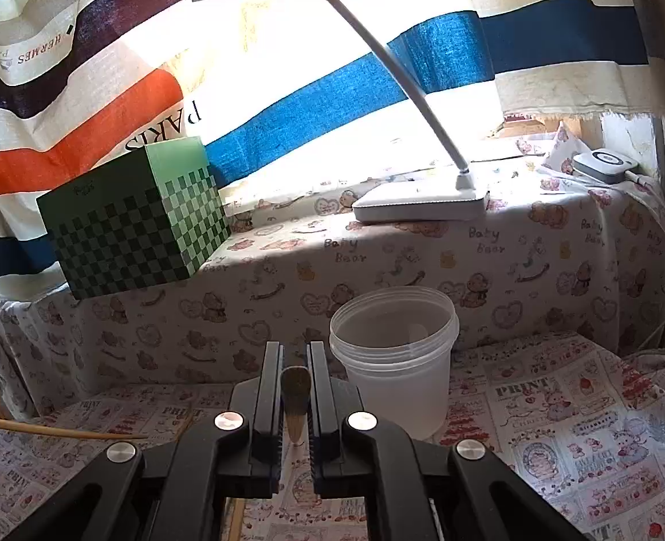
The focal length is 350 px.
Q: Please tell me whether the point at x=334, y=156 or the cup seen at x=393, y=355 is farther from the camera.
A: The point at x=334, y=156.
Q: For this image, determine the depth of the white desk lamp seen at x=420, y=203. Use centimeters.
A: ~30.2 centimeters.
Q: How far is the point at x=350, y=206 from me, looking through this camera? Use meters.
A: ~0.410 meters.
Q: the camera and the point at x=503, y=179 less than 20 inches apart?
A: Yes.
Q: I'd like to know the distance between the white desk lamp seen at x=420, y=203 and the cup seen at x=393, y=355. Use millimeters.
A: ~145 millimeters.
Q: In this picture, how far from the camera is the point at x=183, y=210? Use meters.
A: ~0.318 meters.
